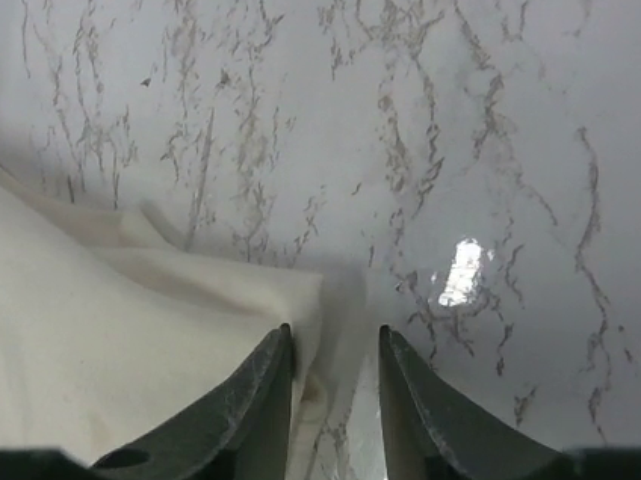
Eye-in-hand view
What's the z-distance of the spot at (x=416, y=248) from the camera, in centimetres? 14.8 centimetres.
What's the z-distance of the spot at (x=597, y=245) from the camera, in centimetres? 12.3 centimetres.
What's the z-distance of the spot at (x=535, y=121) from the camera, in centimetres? 13.0 centimetres.
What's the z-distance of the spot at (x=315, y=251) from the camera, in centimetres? 16.7 centimetres.
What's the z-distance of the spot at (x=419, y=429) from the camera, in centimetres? 8.4 centimetres.
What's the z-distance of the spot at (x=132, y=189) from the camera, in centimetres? 21.3 centimetres.
